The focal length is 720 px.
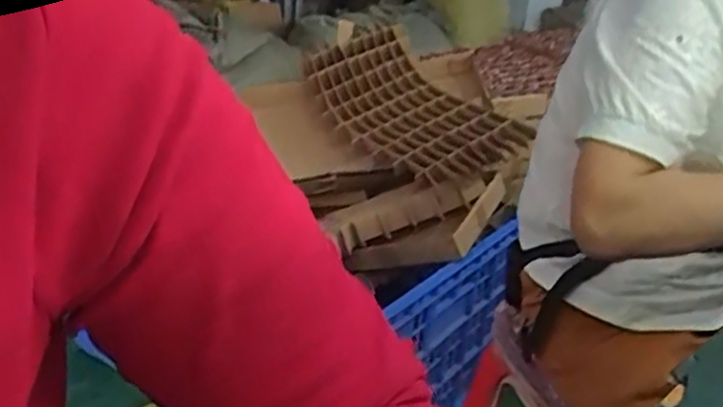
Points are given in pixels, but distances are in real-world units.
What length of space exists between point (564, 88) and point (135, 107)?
72.4 cm

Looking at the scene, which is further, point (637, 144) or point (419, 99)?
point (419, 99)

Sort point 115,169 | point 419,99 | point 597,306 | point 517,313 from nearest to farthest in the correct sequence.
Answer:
point 115,169
point 597,306
point 517,313
point 419,99

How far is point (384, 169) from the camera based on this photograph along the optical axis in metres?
1.581

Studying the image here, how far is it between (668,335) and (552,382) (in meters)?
0.212

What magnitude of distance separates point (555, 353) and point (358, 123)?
2.738ft

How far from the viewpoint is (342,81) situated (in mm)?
1790

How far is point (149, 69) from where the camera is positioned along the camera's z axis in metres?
0.235

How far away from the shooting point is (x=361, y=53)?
1815 millimetres

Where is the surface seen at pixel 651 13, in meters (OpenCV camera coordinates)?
(0.305, -0.199, 0.758)

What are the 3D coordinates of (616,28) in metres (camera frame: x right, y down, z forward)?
(0.272, -0.187, 0.769)

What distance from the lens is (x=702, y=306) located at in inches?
31.49

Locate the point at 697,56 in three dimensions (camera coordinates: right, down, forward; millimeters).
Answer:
(327, -143, 703)

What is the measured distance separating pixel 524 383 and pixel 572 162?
40.1 cm

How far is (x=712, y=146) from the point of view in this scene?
793mm

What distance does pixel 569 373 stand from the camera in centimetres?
96.9

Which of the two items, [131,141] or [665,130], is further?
[665,130]

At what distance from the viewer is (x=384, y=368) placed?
0.329 metres

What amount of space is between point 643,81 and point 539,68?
80.02 inches

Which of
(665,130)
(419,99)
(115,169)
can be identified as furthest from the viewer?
(419,99)

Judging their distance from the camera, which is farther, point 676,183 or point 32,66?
point 676,183

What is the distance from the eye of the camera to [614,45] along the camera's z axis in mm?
761

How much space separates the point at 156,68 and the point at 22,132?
5.5 centimetres
